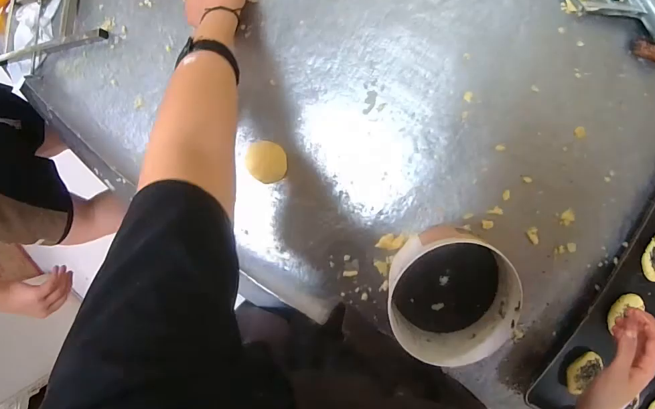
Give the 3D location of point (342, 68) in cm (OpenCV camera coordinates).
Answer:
(1.9, -17.5, 51.6)

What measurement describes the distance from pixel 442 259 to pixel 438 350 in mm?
126

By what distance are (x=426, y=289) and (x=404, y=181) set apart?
0.14m

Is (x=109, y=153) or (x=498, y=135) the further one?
(x=109, y=153)

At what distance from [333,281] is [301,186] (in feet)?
0.44

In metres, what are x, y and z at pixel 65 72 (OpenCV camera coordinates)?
(-0.459, -0.210, 0.582)

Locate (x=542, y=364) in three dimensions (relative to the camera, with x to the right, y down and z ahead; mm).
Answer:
(314, 252, 532)

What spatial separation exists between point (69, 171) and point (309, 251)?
2.542 feet

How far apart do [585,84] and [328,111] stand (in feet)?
1.19

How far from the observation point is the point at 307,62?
52.1cm

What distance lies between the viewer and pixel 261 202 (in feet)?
1.80

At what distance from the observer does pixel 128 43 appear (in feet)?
1.83

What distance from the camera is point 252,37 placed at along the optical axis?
1.735 ft

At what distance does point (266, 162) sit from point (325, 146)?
3.12 inches

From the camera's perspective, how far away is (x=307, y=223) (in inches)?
21.75

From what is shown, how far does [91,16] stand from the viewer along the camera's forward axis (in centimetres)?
56.7

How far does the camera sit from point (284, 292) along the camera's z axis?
551mm

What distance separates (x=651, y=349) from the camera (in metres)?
0.31

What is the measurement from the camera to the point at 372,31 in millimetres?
506
